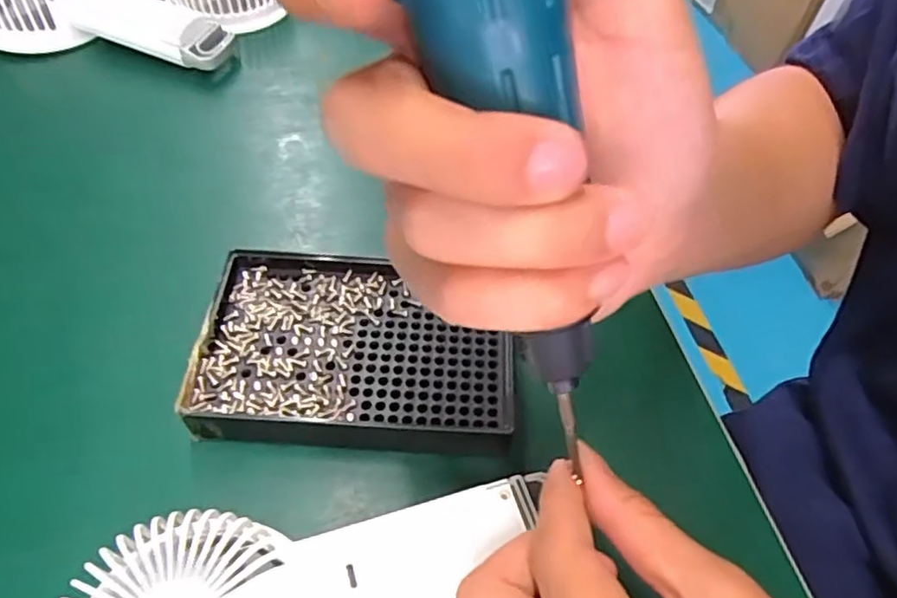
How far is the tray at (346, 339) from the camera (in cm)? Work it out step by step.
Edges: (192, 349), (516, 374)
Physical size ≈ 15.0 cm
Size in pixels = √((516 − 192)² + (374 − 349)²) = 325 px
Focal length ≈ 620 px
Depth = focal length × physical size ÷ size in pixels = 620 × 15.0 ÷ 325 = 28.6 cm
